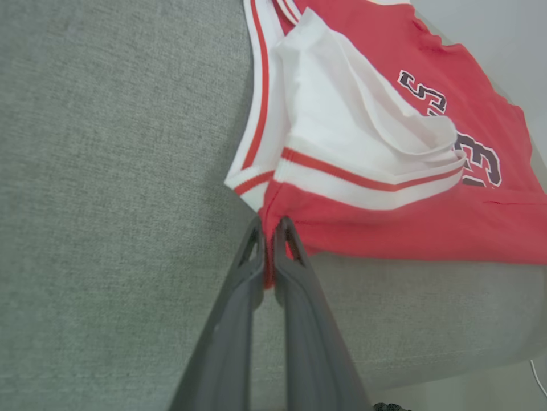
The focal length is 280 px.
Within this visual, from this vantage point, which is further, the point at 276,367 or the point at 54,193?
the point at 276,367

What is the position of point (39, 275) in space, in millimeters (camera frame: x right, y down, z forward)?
(-81, 24, 91)

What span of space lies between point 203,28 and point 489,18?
727 millimetres

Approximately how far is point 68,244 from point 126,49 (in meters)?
0.090

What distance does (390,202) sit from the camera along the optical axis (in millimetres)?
146

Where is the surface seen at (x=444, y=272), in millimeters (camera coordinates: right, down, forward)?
(133, 52, 214)

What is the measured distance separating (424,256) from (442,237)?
0.022m

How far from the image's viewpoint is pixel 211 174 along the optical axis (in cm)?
13.2

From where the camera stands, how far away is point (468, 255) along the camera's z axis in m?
0.216

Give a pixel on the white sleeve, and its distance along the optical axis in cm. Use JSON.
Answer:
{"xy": [356, 125], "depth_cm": 15.5}

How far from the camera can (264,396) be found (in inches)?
5.16

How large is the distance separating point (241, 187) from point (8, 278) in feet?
0.299

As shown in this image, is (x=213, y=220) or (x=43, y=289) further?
(x=213, y=220)

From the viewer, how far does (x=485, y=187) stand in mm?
260

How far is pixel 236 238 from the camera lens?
0.132 m

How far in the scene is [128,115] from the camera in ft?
0.389

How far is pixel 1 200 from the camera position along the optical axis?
0.091m
